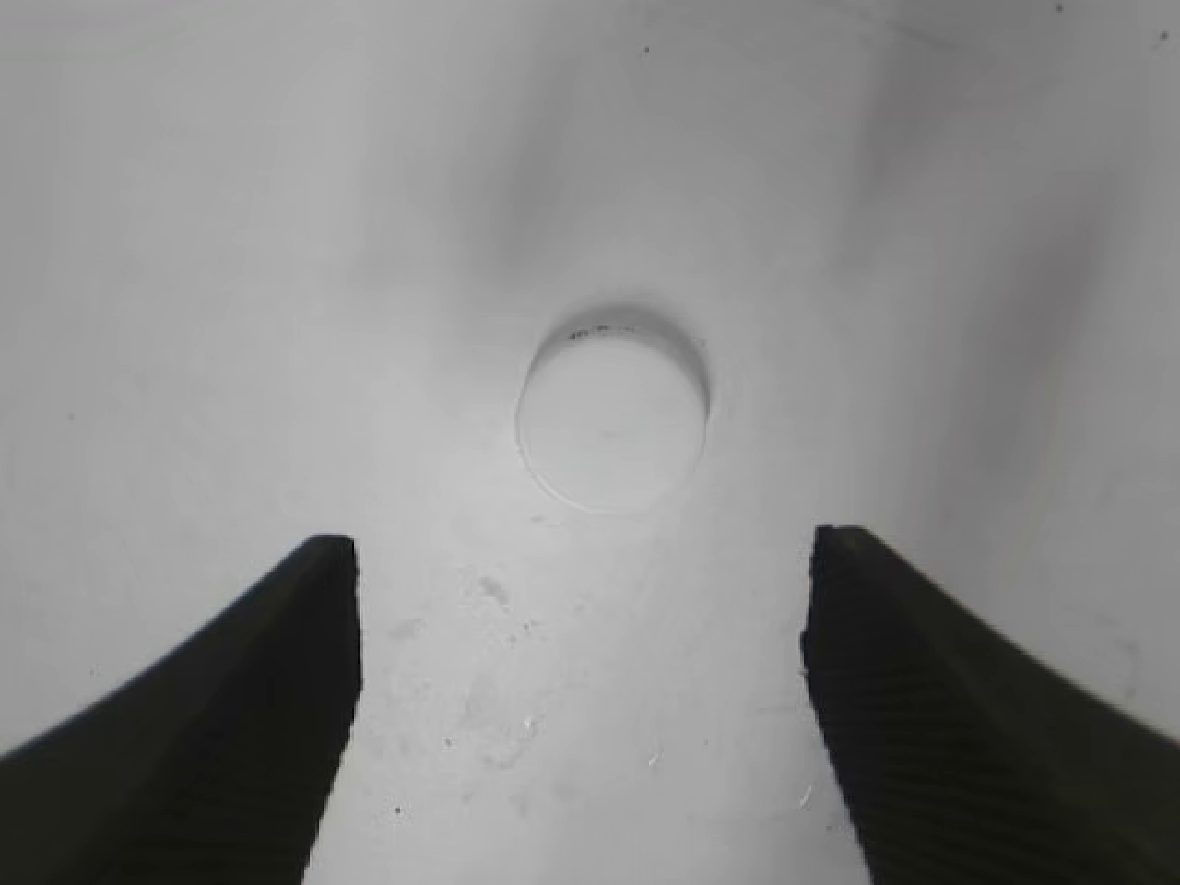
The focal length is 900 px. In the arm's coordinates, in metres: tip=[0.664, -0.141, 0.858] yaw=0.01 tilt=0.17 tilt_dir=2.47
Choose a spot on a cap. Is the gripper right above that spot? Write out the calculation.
Cap: at (613, 417)
Spot straight below the gripper: (626, 413)
Error right in the picture ≈ -0.003 m
Error up in the picture ≈ -0.001 m
Picture right, in the arm's axes = (cos(yaw), sin(yaw)) = (cos(0.01), sin(0.01)) = (1.000, 0.010)
Picture up, in the arm's axes = (-sin(yaw), cos(yaw)) = (-0.010, 1.000)
Move = error right × picture right + error up × picture up = -0.003 × (1.000, 0.010) + (-0.001) × (-0.010, 1.000) = (-0.003, -0.001) m
Goal = tip + move = (0.664, -0.141) + (-0.003, -0.001) = (0.661, -0.142) m
Length of the move = √((-0.003)² + (-0.001)²) = 0.003 m
Lined up (within 0.02 m)? 0.003 < 0.02, so yes
